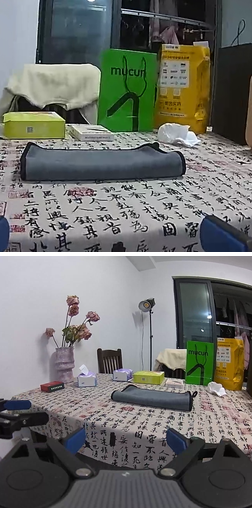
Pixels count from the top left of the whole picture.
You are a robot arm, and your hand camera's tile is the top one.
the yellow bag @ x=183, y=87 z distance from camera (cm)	103.1
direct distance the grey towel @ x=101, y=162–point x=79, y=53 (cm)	214.0
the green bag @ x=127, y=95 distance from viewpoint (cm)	100.0
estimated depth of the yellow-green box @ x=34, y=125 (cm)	79.5
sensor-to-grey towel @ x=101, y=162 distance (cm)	51.9
